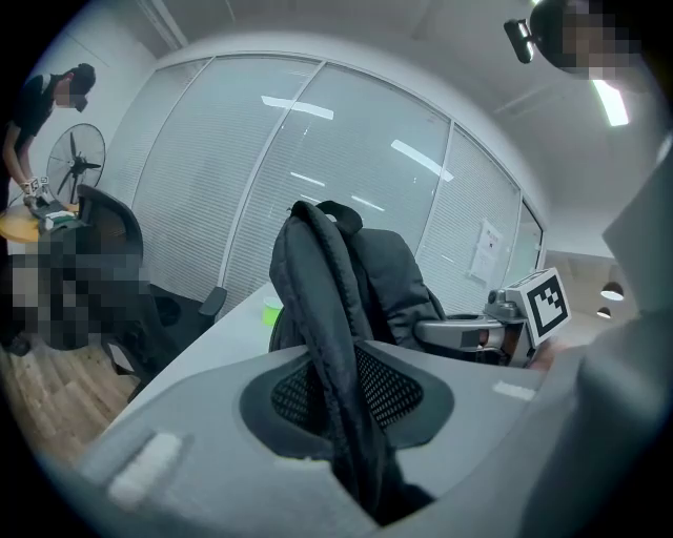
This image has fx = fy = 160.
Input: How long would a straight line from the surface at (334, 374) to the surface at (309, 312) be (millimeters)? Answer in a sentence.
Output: The actual distance between the surface at (334, 374) and the surface at (309, 312) is close to 42 millimeters.
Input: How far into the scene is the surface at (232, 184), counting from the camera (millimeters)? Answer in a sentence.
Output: The surface at (232, 184) appears at a camera distance of 755 millimeters.
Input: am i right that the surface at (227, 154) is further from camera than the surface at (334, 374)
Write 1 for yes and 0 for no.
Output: 1
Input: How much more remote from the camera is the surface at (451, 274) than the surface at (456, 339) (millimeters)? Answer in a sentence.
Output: The range offset of the surface at (451, 274) beyond the surface at (456, 339) is 873 millimeters.
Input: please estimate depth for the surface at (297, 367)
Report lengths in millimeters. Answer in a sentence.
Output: The image puts the surface at (297, 367) at a depth of 77 millimeters.
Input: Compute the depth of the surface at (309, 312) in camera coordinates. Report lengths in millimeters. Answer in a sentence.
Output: From the viewpoint of this photo, the surface at (309, 312) is 96 millimeters away.
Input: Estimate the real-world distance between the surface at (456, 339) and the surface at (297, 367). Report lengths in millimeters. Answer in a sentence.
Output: The Euclidean distance from the surface at (456, 339) to the surface at (297, 367) measures 165 millimeters.
